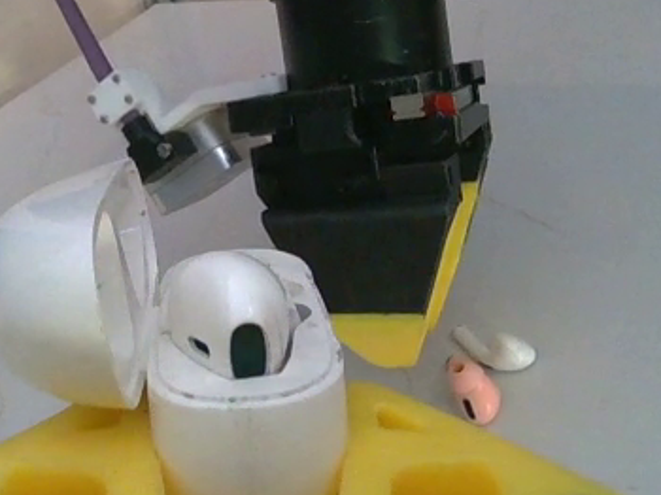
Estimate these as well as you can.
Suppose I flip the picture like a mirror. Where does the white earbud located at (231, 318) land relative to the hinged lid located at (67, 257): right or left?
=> Left.
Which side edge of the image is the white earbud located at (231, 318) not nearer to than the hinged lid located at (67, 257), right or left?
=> Left.
